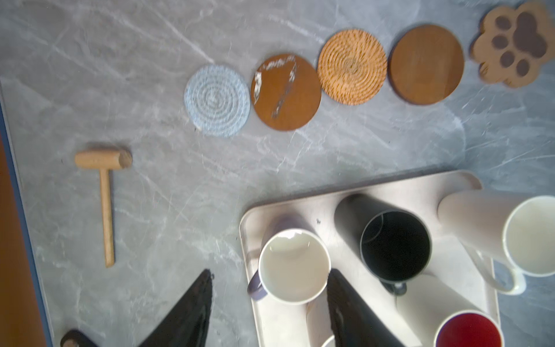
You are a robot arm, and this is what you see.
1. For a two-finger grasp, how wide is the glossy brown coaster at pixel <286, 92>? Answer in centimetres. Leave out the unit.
10.8
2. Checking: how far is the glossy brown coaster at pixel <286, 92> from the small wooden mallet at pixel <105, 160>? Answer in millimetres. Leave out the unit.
294
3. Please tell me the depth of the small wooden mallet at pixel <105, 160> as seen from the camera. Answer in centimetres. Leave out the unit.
29.7
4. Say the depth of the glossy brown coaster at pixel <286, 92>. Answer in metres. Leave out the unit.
0.300
